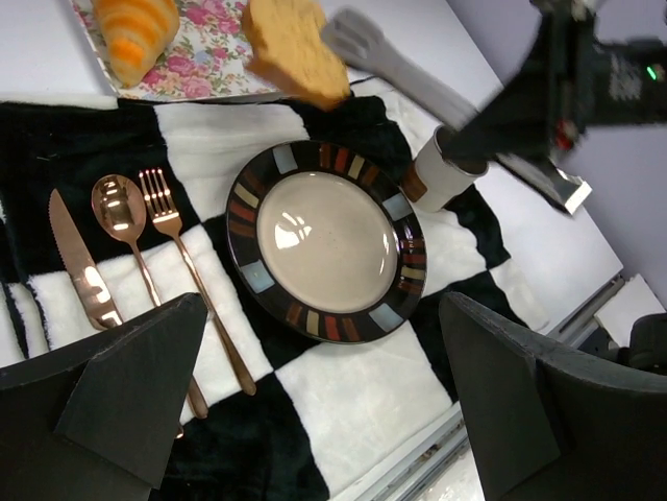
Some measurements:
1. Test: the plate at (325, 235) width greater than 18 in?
no
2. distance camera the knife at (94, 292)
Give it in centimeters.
30.3 cm
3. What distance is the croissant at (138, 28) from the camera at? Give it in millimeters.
389 mm
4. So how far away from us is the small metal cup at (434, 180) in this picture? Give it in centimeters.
46.7 cm
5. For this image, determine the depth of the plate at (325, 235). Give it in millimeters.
422 mm
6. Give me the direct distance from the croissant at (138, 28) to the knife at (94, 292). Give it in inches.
10.3 in
